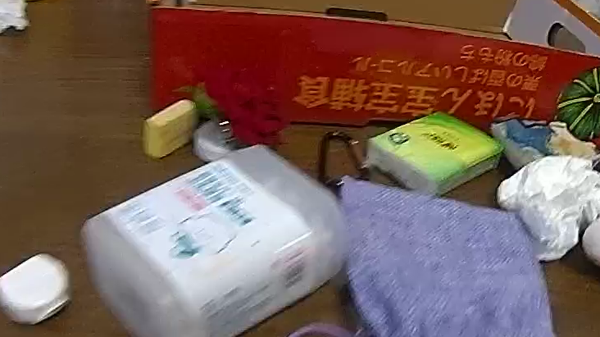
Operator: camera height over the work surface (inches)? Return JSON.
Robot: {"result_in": 7.2}
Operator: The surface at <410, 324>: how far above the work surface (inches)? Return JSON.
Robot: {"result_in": 1.1}
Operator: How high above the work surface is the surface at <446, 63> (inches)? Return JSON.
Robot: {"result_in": 2.1}
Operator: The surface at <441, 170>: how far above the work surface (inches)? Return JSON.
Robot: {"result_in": 0.8}
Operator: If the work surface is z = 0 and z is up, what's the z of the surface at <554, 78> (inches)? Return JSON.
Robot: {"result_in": 2.1}
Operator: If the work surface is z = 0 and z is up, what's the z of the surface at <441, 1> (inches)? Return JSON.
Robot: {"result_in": 1.1}
